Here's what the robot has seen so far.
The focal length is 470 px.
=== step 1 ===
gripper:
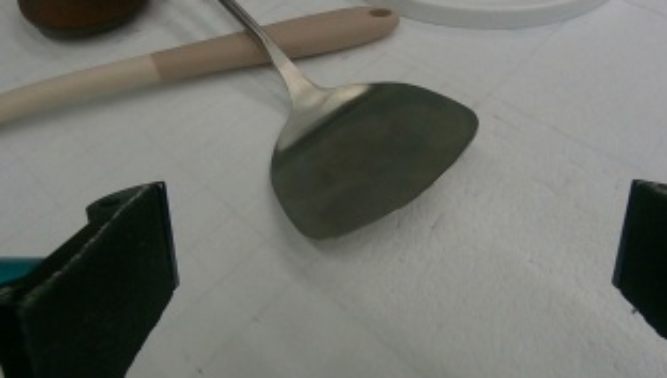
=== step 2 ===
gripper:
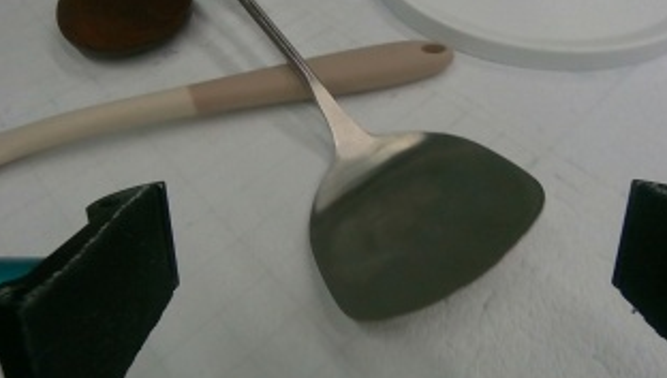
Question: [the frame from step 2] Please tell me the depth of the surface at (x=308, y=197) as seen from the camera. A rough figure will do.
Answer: approx. 198 millimetres

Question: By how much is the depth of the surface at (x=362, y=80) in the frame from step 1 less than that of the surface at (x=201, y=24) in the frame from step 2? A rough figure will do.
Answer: 36 millimetres

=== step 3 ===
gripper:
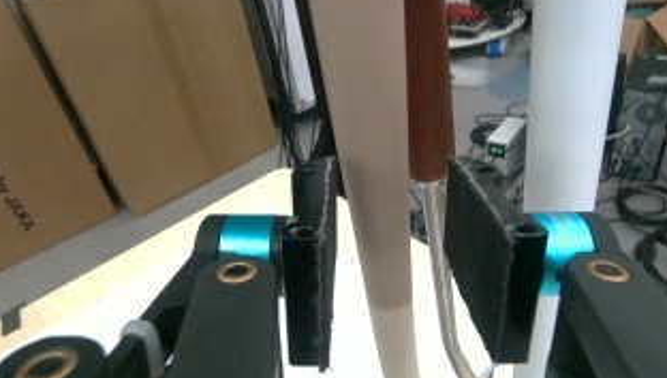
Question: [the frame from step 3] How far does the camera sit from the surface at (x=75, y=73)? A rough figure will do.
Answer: approx. 1634 millimetres

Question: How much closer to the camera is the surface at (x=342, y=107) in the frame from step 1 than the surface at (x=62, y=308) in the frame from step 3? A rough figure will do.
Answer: 405 millimetres

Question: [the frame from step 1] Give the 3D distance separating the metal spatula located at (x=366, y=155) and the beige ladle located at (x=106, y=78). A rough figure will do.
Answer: approx. 132 millimetres

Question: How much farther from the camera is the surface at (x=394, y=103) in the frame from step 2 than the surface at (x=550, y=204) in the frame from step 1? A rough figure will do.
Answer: 40 millimetres

